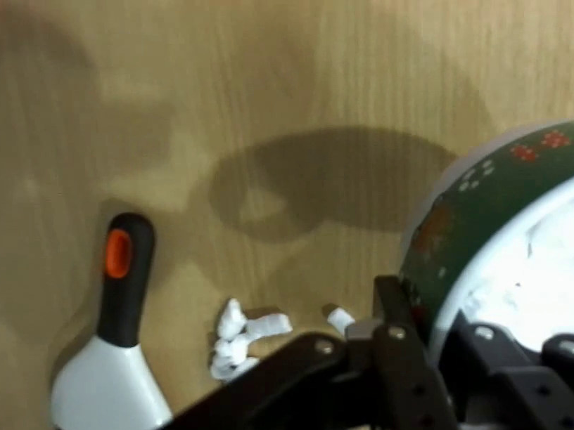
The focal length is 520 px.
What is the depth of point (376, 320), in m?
0.150
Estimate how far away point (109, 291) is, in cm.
38.6
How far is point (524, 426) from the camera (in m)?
0.091
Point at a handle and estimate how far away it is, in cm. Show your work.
Pixel: (127, 241)
Opposite edges: (103, 276), (147, 283)
Size in the image = √((147 − 103)² + (283 − 276)²) = 45 px
Physical size ≈ 3.2 cm
Distance from the camera = focal length × physical size / size in the image = 520 × 3.2 / 45 = 37.0 cm
